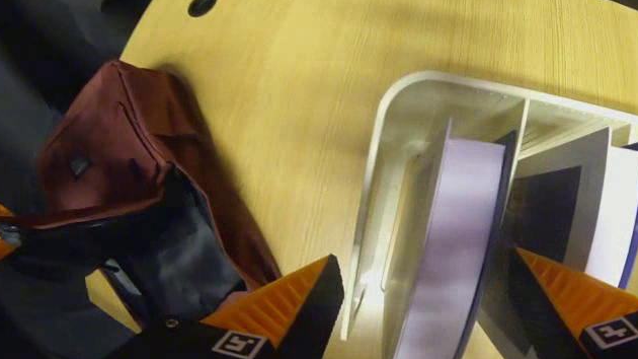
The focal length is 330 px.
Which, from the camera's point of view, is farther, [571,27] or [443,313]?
[571,27]

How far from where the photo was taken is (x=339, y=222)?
0.38 meters

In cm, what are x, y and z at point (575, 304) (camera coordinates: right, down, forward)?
(8.2, 5.6, 8.0)

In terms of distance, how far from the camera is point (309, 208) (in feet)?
1.27

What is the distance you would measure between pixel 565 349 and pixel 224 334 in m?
0.10

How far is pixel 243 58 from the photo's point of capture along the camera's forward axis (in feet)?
1.38

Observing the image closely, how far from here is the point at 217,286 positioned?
0.37 m

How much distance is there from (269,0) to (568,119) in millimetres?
434

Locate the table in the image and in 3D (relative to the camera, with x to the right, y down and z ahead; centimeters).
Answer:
(328, 36), at (0.4, -20.8, 38.7)

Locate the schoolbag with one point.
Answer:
(115, 148)

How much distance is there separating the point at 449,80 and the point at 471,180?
0.07 meters

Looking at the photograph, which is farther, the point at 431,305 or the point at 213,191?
the point at 213,191

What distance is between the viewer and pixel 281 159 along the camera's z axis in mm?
400

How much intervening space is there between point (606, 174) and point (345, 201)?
0.29 meters

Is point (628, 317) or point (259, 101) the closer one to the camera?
point (628, 317)

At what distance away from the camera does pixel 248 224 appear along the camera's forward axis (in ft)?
1.22

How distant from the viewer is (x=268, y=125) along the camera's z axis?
407 millimetres

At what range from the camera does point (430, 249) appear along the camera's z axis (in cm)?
13.2

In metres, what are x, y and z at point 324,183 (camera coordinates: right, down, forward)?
(0.006, 0.005, 0.383)

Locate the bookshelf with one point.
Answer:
(393, 148)
